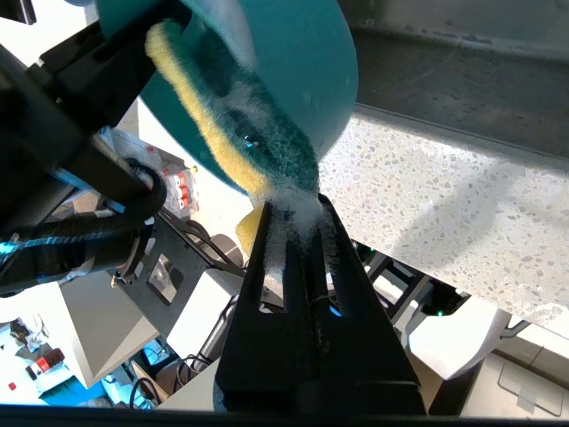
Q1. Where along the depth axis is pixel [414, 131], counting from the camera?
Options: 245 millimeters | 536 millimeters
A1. 245 millimeters

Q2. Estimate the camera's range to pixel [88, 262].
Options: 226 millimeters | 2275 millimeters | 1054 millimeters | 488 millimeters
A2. 488 millimeters

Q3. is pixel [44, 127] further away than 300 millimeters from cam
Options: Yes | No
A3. No

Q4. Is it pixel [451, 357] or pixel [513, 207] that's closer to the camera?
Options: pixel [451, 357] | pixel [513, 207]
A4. pixel [513, 207]

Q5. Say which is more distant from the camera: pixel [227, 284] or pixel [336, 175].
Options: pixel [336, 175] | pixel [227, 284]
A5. pixel [227, 284]

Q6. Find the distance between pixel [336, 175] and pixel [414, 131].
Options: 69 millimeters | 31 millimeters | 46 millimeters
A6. 69 millimeters

